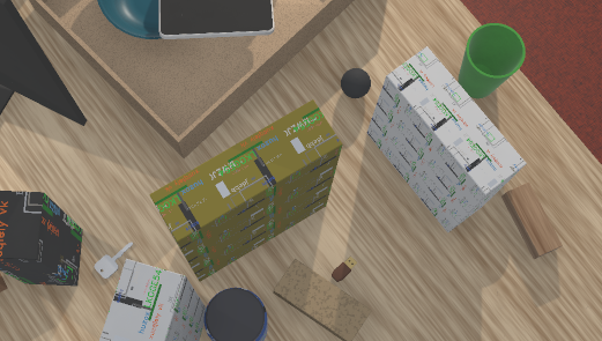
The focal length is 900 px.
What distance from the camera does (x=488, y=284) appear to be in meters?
1.154

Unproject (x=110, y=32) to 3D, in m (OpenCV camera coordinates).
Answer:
(-0.259, -0.187, 1.224)

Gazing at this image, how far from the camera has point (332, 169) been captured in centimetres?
98.3

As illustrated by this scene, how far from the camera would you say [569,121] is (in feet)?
7.135

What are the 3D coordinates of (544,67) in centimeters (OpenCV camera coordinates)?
(58.7, -24.7, 220.9)

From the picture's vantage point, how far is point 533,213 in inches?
45.39

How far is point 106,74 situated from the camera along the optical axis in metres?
1.157

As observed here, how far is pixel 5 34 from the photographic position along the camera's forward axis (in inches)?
32.36

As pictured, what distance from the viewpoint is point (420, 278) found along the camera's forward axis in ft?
3.785

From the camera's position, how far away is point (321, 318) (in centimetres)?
110.8

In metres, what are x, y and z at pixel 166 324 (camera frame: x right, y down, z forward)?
(-0.123, 0.141, 0.822)

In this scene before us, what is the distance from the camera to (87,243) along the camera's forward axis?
1.151 metres
